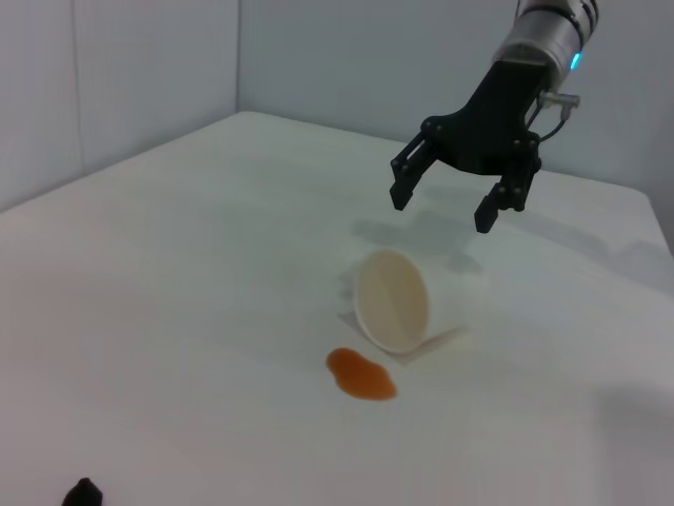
At what distance from the camera does the spot at (658, 89) appear?
[A] 11.2 cm
[B] 81.3 cm
[C] 42.0 cm
[D] 21.7 cm

B

Please tell me the depth of the spot at (238, 144) as seen from the camera.
[A] 81.9 cm
[B] 38.1 cm

A

Give the depth of the spot at (226, 331) relative to the camera.
[A] 44.0 cm
[B] 25.1 cm

A

which one is more distant the spot at (638, 470) or the spot at (620, 337)
[A] the spot at (638, 470)
[B] the spot at (620, 337)

B

